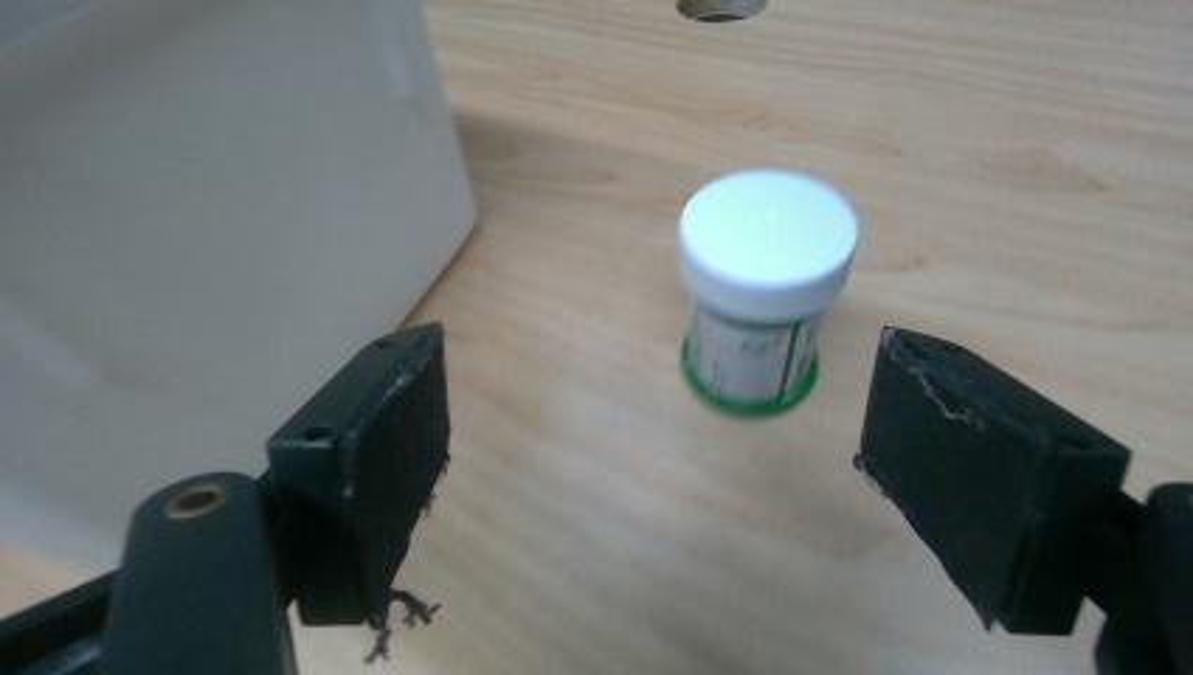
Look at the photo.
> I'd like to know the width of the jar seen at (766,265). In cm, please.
The jar seen at (766,265) is roughly 3.3 centimeters across.
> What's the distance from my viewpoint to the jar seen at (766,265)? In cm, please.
The jar seen at (766,265) sits 13.4 centimeters from the camera.
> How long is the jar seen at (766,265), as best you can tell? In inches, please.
The physical length of the jar seen at (766,265) comes to roughly 2.5 inches.
